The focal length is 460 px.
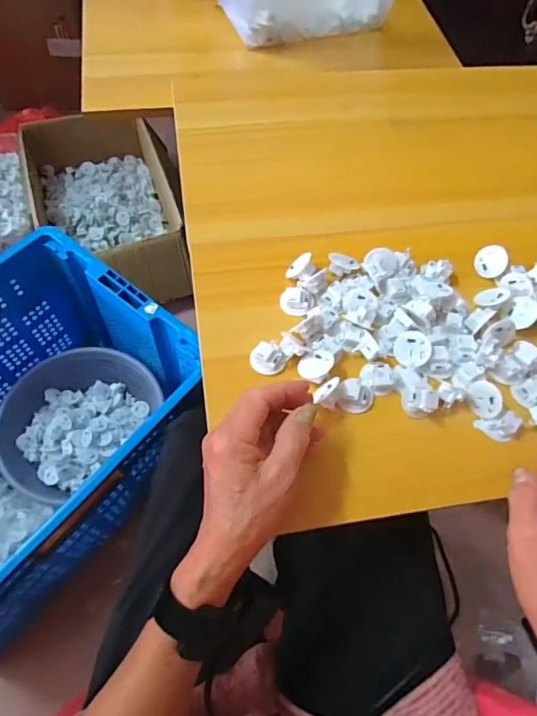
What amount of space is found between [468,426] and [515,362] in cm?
7.5

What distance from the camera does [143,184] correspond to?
1.224 meters

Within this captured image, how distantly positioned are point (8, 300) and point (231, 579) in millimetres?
695

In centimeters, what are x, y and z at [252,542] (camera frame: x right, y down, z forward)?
(-1.1, 12.2, 30.9)

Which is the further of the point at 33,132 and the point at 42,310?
the point at 33,132

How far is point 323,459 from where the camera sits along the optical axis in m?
0.380

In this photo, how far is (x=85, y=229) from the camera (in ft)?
3.680

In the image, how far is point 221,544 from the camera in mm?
304

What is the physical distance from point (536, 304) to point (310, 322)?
0.734 ft

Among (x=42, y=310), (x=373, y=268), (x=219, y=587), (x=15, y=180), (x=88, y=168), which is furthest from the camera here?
(x=88, y=168)

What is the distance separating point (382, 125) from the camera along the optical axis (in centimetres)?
64.7

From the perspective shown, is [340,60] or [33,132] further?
[33,132]

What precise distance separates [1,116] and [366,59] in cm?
116.6

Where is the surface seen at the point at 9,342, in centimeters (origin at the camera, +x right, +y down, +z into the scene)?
(-48.3, -2.9, 86.5)

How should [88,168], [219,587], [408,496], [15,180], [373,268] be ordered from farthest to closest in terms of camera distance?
1. [88,168]
2. [15,180]
3. [373,268]
4. [408,496]
5. [219,587]

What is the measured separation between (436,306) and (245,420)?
0.788 feet

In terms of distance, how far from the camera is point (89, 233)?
3.676ft

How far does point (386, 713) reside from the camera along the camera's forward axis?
1.313 feet

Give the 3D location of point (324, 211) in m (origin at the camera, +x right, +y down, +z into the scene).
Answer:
(0.083, -0.215, 0.683)

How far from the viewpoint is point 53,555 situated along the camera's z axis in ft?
2.249

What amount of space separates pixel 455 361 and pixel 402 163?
0.368 metres

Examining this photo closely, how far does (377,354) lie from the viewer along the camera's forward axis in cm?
42.4
